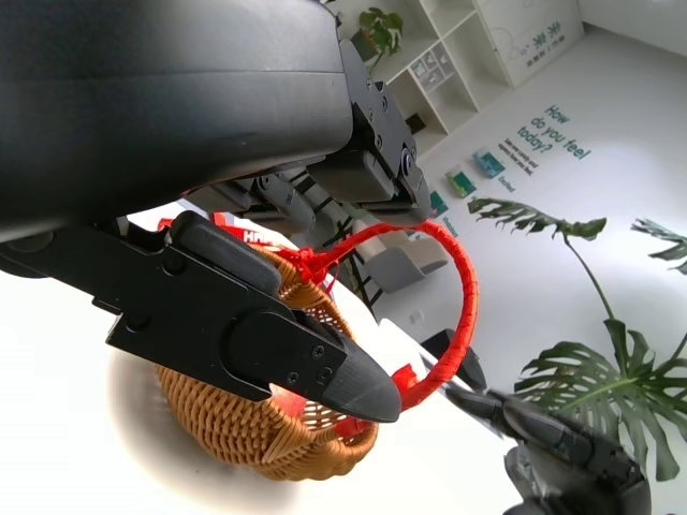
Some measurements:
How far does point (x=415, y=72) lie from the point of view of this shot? 155.3 in
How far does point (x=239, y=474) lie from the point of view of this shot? 12.3 in
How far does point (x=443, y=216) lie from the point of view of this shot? 144.3 in
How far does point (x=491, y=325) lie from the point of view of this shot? 114.5 in
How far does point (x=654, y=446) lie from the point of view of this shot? 51.3 in
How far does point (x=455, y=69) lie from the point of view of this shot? 155.5 in
